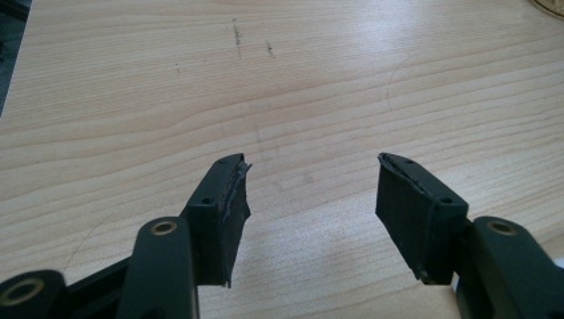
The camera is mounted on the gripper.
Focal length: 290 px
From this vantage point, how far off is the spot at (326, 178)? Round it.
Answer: Approx. 6 inches
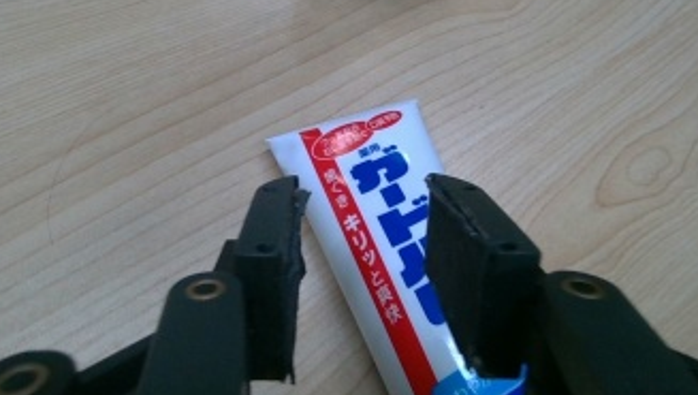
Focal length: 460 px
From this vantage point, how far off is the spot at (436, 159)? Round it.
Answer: Approx. 7 inches
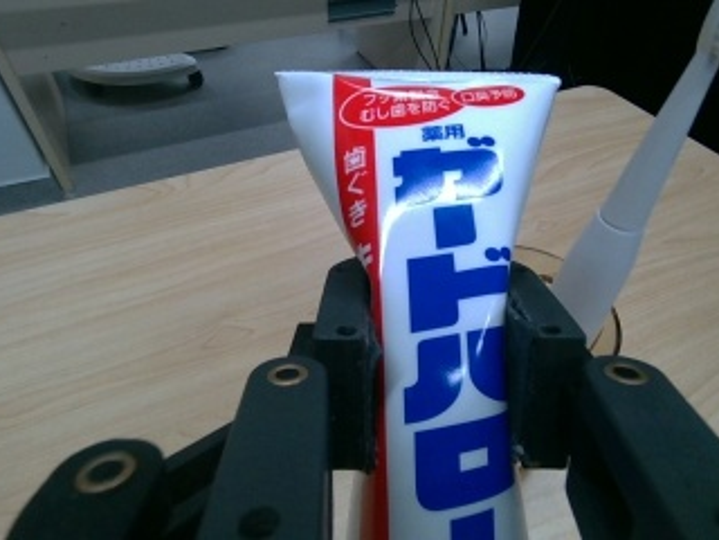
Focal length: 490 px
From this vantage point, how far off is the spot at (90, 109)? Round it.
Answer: Approx. 63 inches
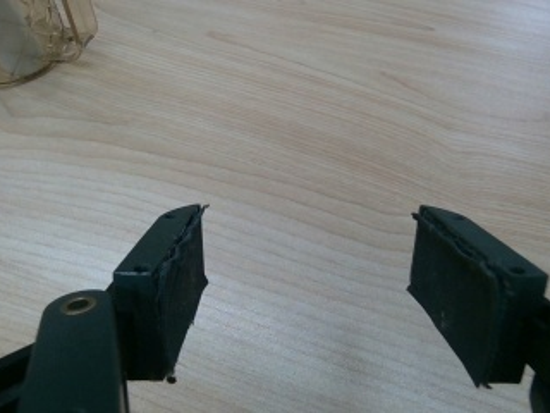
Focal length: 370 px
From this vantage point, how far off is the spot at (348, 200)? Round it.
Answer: Approx. 7 inches
